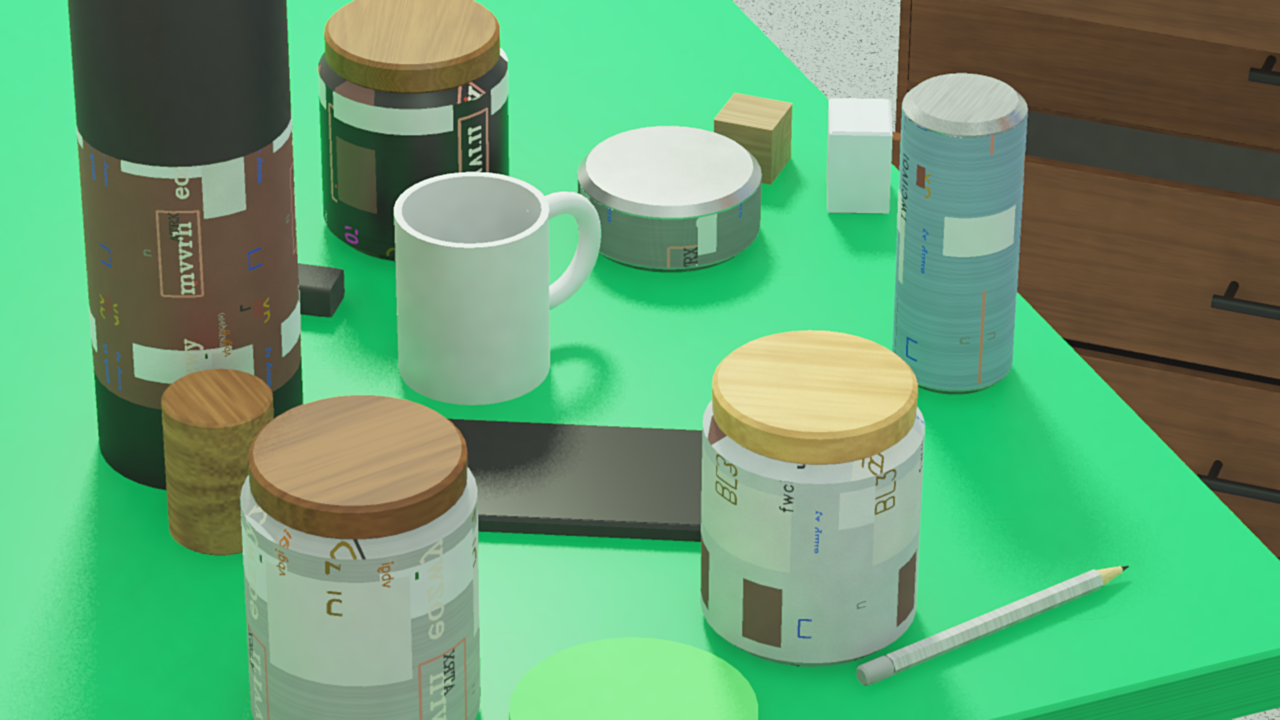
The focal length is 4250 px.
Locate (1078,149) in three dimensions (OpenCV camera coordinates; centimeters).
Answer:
(37.6, -18.0, 364.2)

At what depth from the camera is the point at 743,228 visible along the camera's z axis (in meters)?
1.95

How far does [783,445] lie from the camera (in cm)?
162.4

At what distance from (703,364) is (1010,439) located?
0.14 m

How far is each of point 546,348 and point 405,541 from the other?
0.31 metres

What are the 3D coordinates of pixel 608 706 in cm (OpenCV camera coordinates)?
(-1.2, 13.4, 164.7)

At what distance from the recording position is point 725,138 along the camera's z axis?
6.505 feet

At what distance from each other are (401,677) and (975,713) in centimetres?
22.8

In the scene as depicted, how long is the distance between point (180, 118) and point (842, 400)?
0.29 m

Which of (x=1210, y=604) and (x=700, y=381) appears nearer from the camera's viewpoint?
(x=1210, y=604)

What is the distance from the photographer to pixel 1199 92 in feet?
10.94

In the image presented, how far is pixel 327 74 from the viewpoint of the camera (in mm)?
1927

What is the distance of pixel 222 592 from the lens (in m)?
1.72

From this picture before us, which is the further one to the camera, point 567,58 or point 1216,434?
point 1216,434

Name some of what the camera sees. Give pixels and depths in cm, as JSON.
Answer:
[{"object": "cube", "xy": [759, 130], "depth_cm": 200.5}, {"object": "can", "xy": [959, 231], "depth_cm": 180.8}]

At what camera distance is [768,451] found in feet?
5.34

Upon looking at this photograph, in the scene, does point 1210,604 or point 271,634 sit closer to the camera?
point 271,634

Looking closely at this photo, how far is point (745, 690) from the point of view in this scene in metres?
1.66
